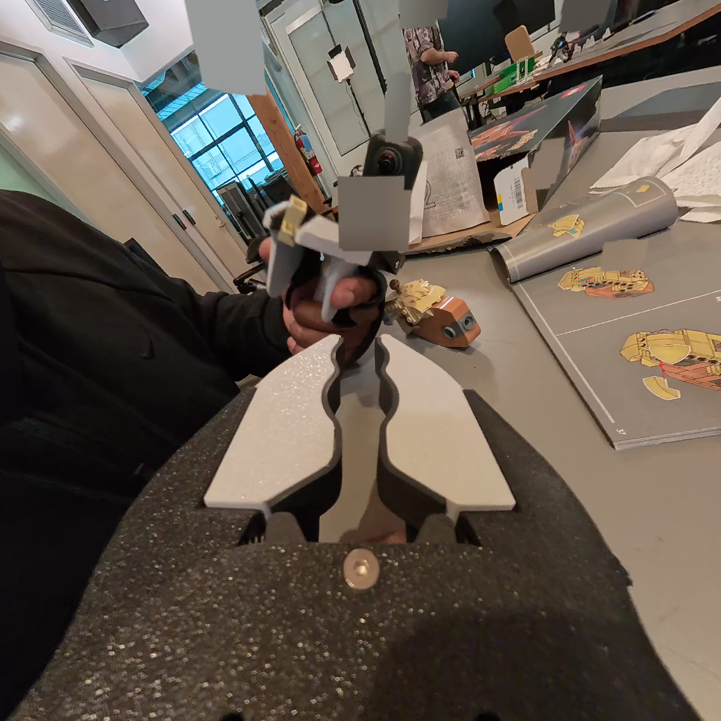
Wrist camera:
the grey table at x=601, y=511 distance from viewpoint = 0.142 m
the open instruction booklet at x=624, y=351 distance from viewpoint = 0.194 m
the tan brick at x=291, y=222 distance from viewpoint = 0.153 m
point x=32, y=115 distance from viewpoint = 2.022 m
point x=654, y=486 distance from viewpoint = 0.140 m
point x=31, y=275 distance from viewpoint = 0.234 m
